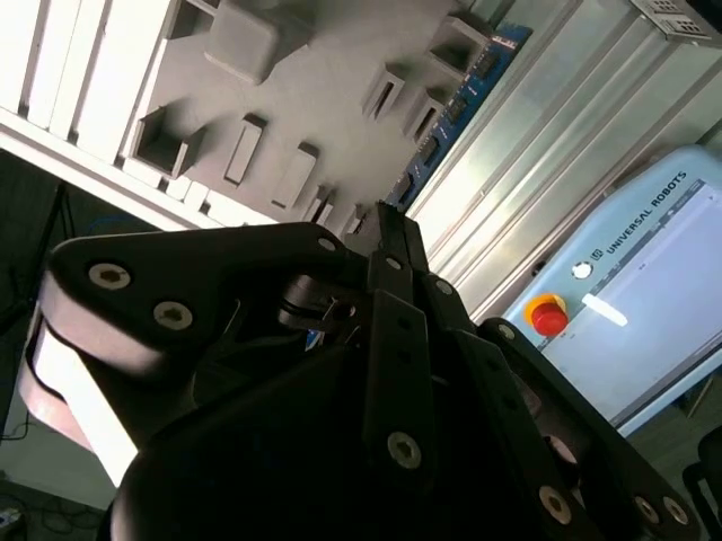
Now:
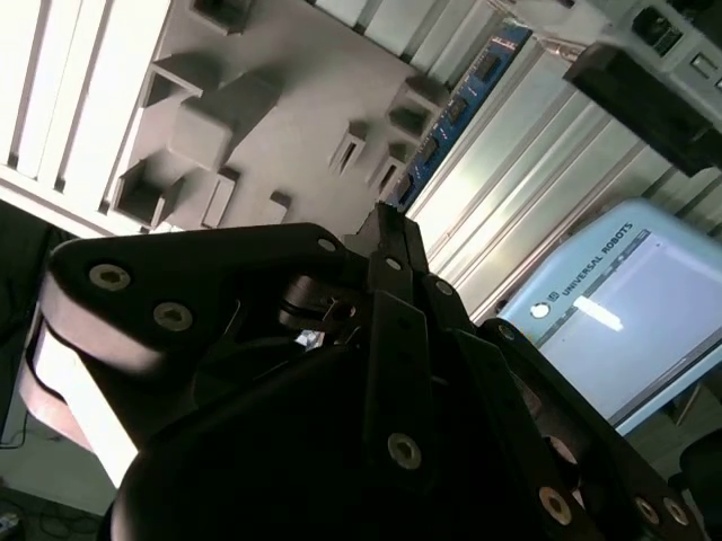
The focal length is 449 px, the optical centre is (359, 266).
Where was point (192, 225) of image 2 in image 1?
[214, 179]
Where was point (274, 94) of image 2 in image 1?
[306, 30]
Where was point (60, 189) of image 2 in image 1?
[73, 142]
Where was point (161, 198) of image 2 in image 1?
[184, 144]
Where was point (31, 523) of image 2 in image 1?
[32, 518]
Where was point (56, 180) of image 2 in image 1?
[69, 132]
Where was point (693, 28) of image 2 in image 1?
out of view
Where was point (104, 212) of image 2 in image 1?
[119, 166]
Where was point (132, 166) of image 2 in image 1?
[152, 111]
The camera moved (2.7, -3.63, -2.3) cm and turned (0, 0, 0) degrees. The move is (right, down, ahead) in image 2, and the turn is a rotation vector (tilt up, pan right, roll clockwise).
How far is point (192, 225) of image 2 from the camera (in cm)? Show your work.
In image 1: (214, 179)
Lens distortion: small
With the camera's turn undone = (214, 179) rotated by (0, 0, 0) degrees = (214, 179)
Disparity in y = 179 − 225 = -46 px
Pixels from centre = 179 − 266 = -87 px
Depth = (focal length × move down − pixels from centre × move ahead) ÷ disparity = (449 × (-3.63) − (-87) × (-2.3)) ÷ (-46) = (-1629.87 − 200.1) ÷ (-46) = -1829.97 ÷ (-46) = 39.8 cm
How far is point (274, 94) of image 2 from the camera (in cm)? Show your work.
In image 1: (306, 30)
Lens distortion: small
With the camera's turn undone = (306, 30) rotated by (0, 0, 0) degrees = (306, 30)
Disparity in y = 30 − 94 = -64 px
Pixels from centre = 30 − 266 = -236 px
Depth = (focal length × move down − pixels from centre × move ahead) ÷ disparity = (449 × (-3.63) − (-236) × (-2.3)) ÷ (-64) = (-1629.87 − 542.8) ÷ (-64) = -2172.67 ÷ (-64) = 33.9 cm
